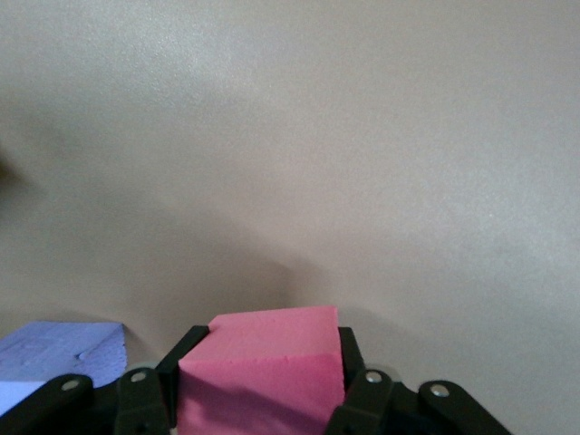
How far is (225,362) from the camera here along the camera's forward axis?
0.114m

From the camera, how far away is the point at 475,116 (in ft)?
0.591

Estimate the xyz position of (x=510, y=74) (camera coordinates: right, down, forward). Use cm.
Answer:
(11.0, -7.4, 17.5)

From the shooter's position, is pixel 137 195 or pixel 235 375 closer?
pixel 235 375

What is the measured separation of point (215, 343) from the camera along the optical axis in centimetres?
13.0

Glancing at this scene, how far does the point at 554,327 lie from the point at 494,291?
4.1 cm

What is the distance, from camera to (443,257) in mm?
194

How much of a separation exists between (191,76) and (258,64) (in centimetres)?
3.6

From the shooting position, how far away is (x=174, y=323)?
21.2 centimetres

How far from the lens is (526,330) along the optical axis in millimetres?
198

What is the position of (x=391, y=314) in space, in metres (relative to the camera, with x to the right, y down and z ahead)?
(0.057, 0.054, 0.202)

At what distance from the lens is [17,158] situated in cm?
20.0

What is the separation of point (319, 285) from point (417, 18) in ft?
0.487

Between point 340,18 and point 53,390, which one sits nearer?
point 53,390

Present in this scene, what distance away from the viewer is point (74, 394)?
0.329 ft

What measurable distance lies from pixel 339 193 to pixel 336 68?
0.065 metres

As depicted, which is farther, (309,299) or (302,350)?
(309,299)

